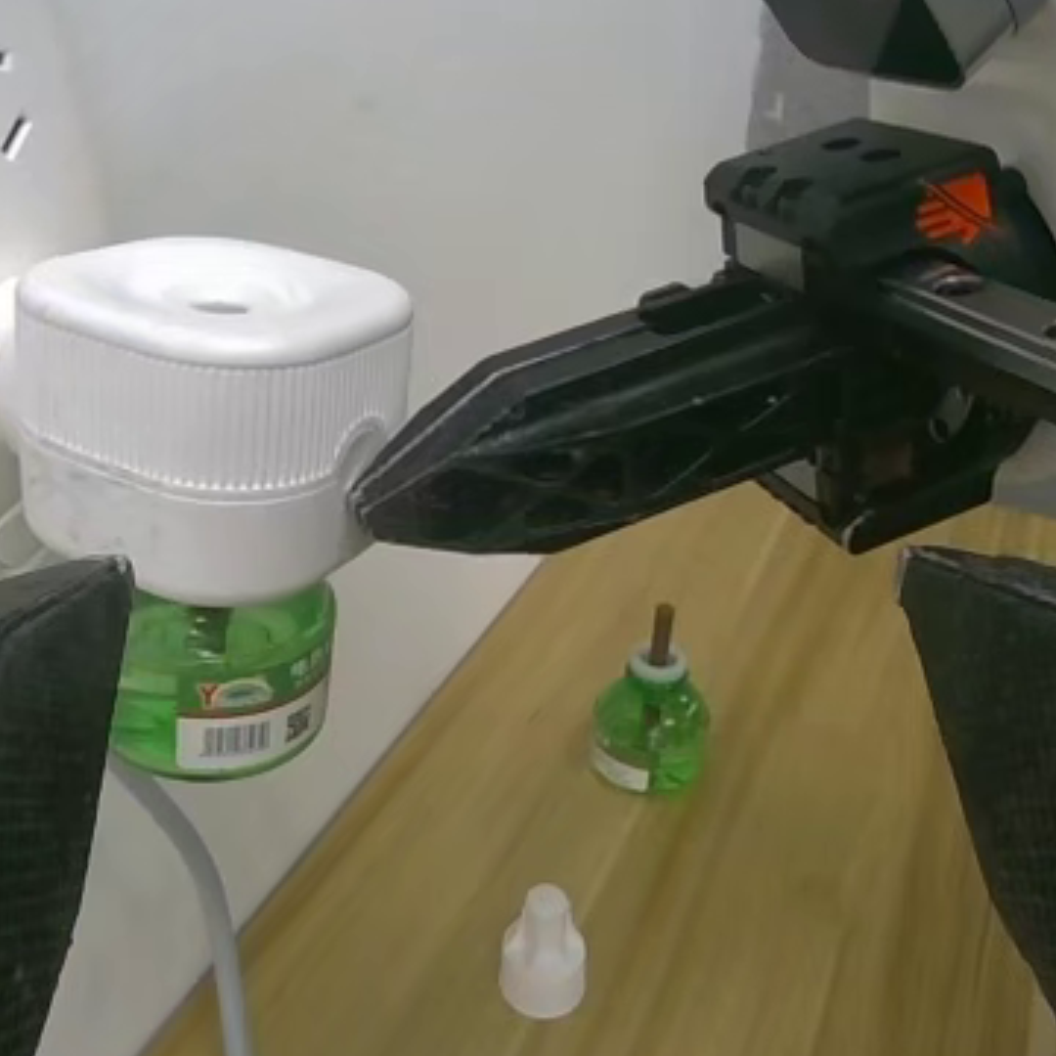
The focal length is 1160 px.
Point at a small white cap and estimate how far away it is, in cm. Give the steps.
Pixel: (541, 954)
Endpoints: (503, 951), (585, 951)
Span in the image = 585 − 503 = 82 px
Real span ≈ 2.6 cm
Distance from the camera = focal length × real span ÷ span in the image = 1160 × 2.6 ÷ 82 = 36.8 cm
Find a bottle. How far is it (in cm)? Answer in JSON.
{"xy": [221, 696], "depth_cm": 18.0}
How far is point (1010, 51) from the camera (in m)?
0.16
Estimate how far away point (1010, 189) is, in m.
0.17
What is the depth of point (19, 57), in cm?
19.0
